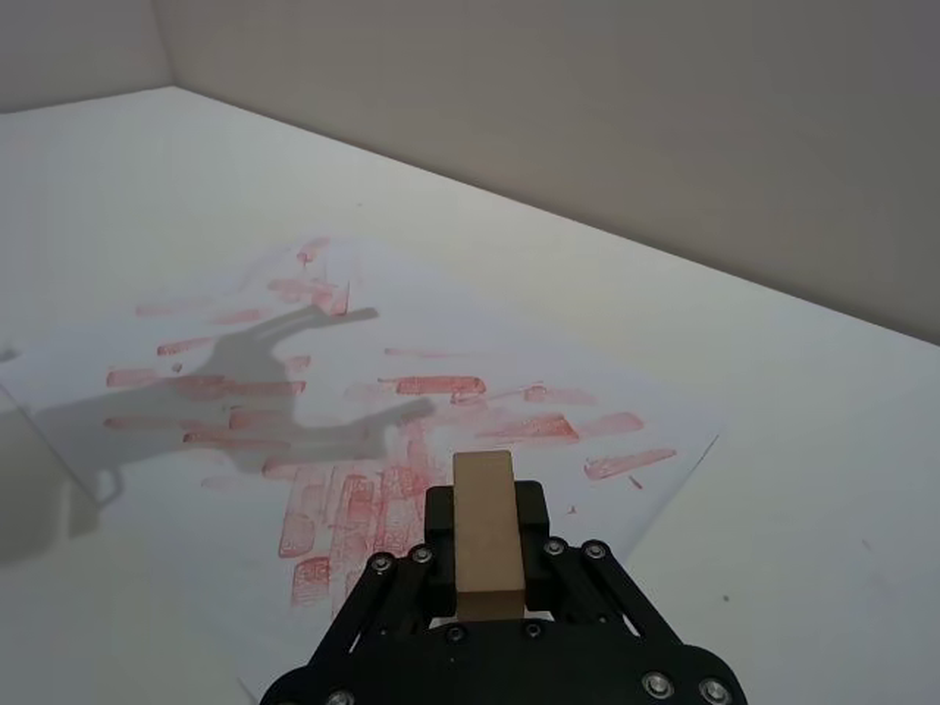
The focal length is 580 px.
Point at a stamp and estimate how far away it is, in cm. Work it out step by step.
Pixel: (486, 567)
Endpoints: (454, 537), (518, 534)
Size in the image = √((518 − 454)² + (537 − 534)²) = 64 px
Real size ≈ 1.7 cm
Depth = focal length × real size / size in the image = 580 × 1.7 / 64 = 15.4 cm
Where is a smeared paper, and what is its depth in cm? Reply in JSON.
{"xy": [486, 337], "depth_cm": 31.9}
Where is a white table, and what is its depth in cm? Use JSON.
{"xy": [823, 441], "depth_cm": 26.4}
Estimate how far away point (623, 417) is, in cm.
27.1
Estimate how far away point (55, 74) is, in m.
0.649
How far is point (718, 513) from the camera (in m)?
0.233
